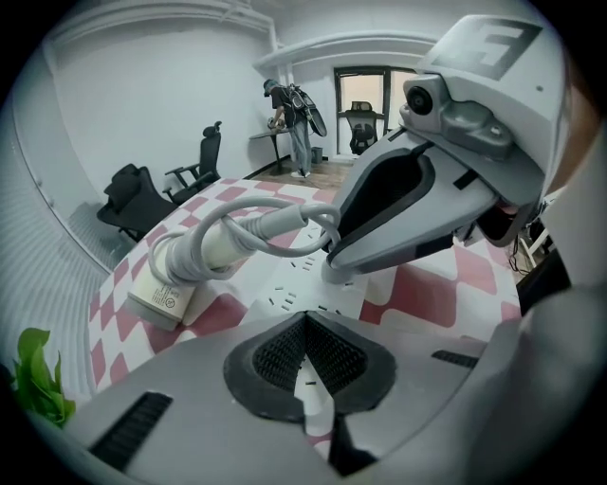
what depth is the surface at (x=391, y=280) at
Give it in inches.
6.1in
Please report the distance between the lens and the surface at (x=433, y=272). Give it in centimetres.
15.3cm
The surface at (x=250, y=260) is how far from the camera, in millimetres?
185mm
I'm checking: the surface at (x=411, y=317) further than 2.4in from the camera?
yes
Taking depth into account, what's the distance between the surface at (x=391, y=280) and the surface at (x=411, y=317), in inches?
1.9in
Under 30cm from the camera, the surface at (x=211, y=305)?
yes
